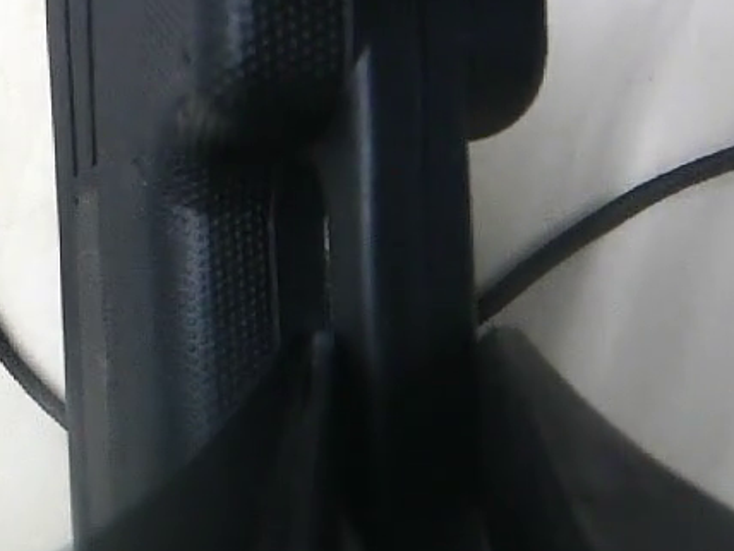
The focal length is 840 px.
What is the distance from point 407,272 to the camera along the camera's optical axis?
0.099 meters

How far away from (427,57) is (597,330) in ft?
0.627

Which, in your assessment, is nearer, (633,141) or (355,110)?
(355,110)

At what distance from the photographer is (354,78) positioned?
0.314 feet

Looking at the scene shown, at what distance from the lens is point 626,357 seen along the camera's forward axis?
27.0 cm

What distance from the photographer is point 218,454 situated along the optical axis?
0.283 ft

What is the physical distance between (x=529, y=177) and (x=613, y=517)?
21.5 cm

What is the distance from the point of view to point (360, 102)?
0.315 feet

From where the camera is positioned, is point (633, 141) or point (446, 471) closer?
point (446, 471)

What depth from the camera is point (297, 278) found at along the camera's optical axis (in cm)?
11.2

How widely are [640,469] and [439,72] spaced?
49 millimetres

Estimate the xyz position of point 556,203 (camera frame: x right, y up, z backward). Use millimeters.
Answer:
(62, 24, -273)

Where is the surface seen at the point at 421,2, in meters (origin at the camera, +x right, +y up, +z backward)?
(0.006, 0.032, -0.098)

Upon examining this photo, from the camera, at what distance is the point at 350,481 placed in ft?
0.344

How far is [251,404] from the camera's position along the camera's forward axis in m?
0.097

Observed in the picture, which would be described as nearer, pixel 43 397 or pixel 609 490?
pixel 609 490

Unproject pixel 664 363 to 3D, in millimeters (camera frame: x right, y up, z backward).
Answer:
(94, -27, -266)

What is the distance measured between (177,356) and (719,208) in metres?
0.197

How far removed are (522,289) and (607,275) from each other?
0.092 feet

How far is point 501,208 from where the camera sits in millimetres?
279

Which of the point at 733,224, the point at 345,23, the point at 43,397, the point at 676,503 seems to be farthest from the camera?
the point at 43,397

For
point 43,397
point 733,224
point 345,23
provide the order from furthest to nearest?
point 43,397 > point 733,224 > point 345,23
